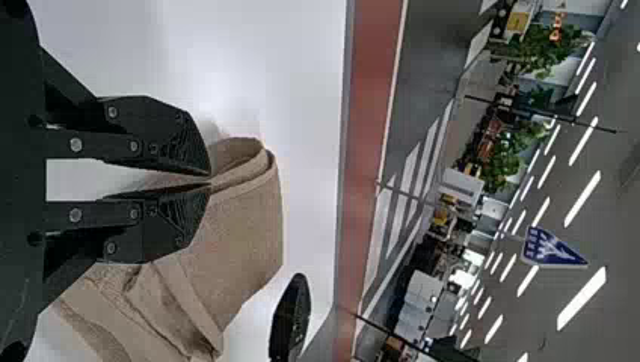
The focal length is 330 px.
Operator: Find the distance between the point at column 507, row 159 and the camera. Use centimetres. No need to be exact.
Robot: Roughly 1084 cm
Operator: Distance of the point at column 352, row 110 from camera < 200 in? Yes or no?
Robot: Yes
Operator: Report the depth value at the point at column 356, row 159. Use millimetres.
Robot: Roughly 2958 mm
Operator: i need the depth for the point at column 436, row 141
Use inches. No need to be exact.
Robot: Roughly 243 in
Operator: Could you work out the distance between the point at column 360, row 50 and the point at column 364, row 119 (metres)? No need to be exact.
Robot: Roughly 0.66 m
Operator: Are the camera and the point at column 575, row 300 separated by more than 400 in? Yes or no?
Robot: No
